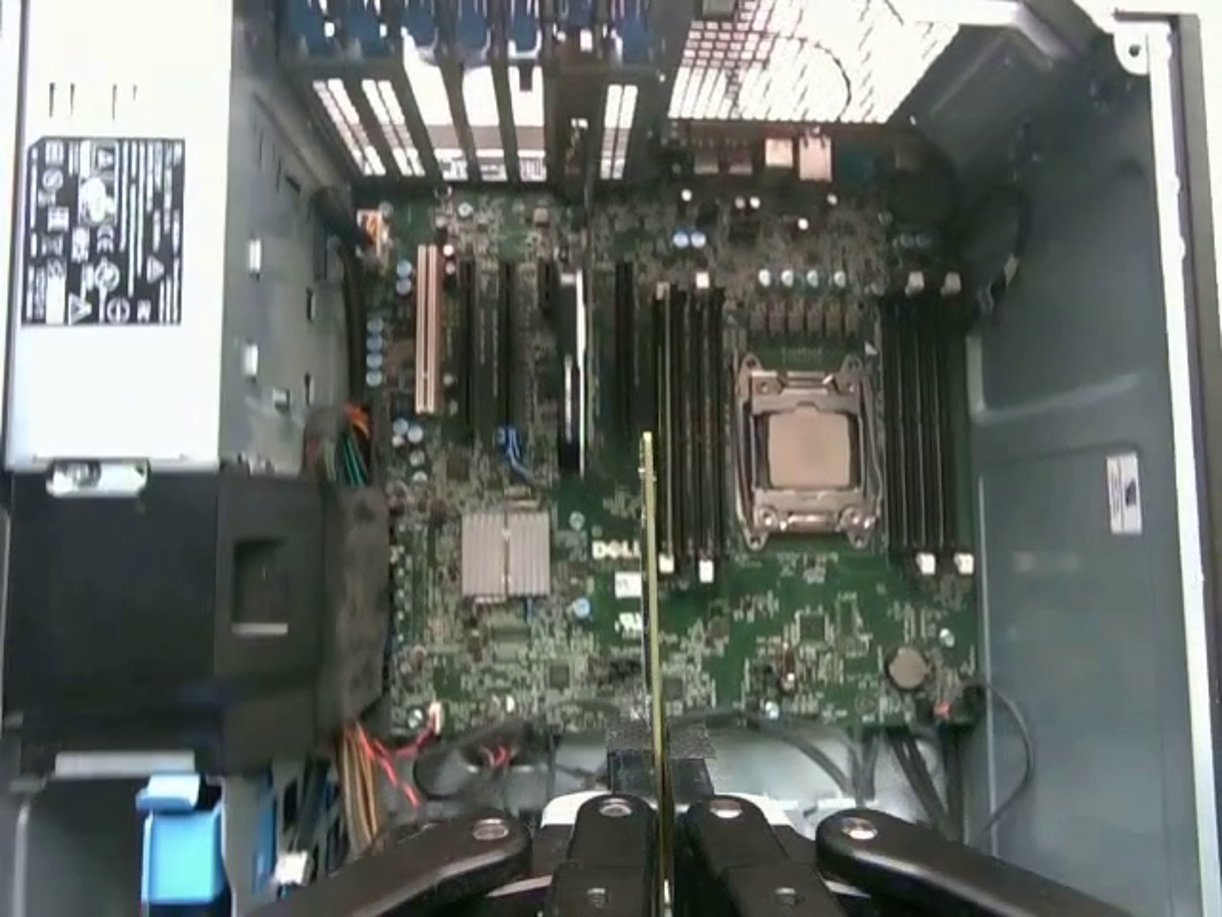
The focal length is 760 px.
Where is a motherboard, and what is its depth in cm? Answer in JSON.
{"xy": [770, 329], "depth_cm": 40.2}
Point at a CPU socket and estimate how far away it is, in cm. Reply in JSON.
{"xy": [808, 459], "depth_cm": 39.6}
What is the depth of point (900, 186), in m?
0.418
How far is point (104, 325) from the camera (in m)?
0.243
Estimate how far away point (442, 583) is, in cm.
38.8
